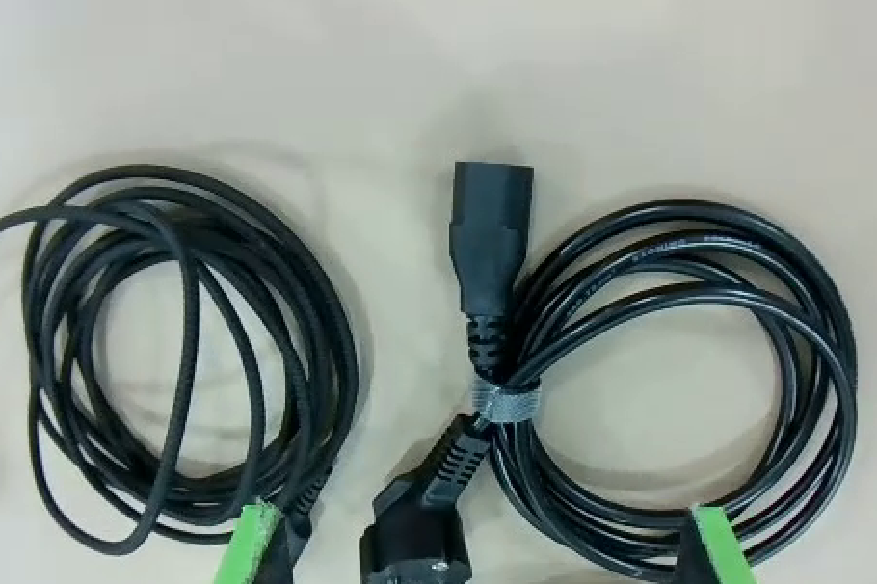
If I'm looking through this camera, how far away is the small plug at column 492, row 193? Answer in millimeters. About 195 millimeters from the camera.
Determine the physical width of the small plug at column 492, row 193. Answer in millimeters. It measures about 18 millimeters.
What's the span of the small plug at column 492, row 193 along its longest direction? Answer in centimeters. It's 6.2 centimeters long.
